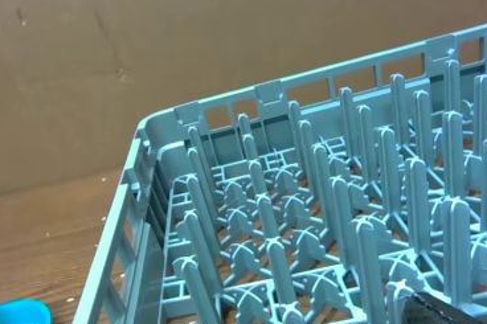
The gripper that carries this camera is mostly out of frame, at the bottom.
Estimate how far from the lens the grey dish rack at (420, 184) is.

Around 322mm

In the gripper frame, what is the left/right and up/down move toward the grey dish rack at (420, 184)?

168mm to the right, 81mm down

